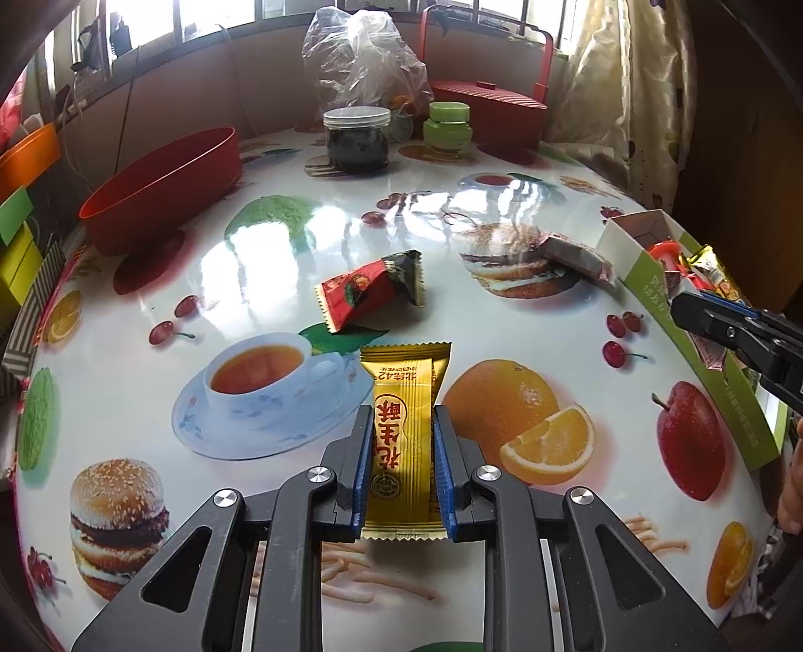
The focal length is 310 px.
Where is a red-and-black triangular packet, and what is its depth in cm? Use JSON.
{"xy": [374, 289], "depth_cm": 16.1}
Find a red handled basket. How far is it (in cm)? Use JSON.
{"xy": [487, 106], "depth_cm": 32.6}
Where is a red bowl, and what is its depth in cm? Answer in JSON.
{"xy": [161, 191], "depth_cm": 19.1}
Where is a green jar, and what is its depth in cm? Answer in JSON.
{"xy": [447, 126], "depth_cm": 29.9}
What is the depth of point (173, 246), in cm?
20.9
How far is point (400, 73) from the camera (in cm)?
30.3
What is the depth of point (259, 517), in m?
0.065
